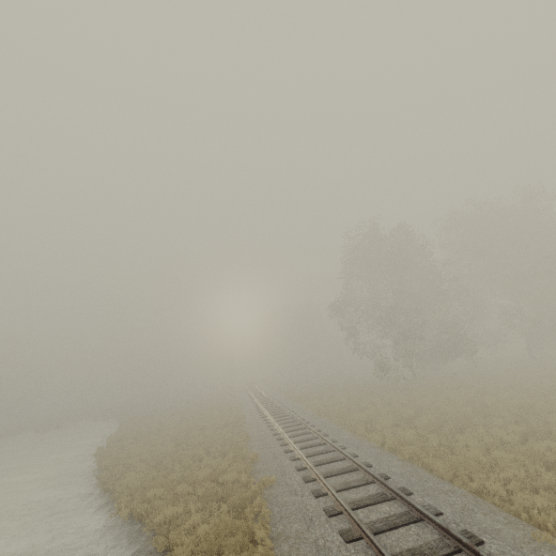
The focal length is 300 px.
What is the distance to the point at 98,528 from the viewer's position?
1113 centimetres

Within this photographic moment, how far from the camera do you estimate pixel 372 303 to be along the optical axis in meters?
34.9

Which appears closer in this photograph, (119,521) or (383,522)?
(383,522)

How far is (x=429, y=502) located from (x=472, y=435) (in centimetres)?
748

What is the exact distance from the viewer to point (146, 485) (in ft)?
42.9

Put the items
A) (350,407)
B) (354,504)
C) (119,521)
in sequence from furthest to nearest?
(350,407) → (119,521) → (354,504)

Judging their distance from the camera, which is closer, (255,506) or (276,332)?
(255,506)

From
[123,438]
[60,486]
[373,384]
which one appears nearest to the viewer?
[60,486]

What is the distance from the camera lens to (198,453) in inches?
659

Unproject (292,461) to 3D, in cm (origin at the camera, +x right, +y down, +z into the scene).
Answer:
(62, 763, 1246)

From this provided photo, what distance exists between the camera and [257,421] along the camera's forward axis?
73.4 feet

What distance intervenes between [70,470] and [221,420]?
1062 cm

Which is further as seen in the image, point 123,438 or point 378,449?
point 123,438

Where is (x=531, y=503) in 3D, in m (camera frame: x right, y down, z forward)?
(6.57, 5.87, 7.73)

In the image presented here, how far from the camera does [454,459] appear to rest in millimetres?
10220

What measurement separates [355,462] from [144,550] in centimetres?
719

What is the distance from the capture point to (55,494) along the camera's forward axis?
15805 millimetres

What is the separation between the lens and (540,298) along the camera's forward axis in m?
29.7

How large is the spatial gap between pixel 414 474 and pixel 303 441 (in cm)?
624
